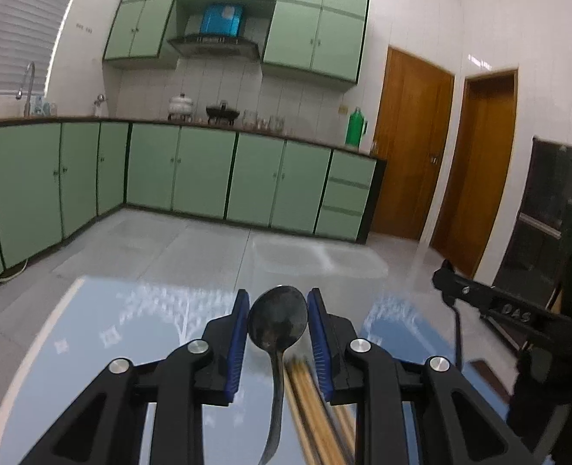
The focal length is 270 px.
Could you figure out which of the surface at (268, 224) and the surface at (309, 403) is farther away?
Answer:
Of the surface at (268, 224) and the surface at (309, 403), the camera is farther from the surface at (268, 224).
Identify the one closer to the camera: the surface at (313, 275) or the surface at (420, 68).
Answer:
Of the surface at (313, 275) and the surface at (420, 68), the lower depth value goes to the surface at (313, 275).
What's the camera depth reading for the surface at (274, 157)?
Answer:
The surface at (274, 157) sits 1.97 m from the camera.
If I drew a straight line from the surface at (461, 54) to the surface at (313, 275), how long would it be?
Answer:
The estimated distance from the surface at (313, 275) to the surface at (461, 54) is 3.52 m.
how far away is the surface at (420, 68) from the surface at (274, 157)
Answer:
From the surface at (274, 157) to the surface at (420, 68) it is 1.97 m.
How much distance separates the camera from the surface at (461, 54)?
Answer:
The surface at (461, 54) lies at roughly 2.10 m from the camera.
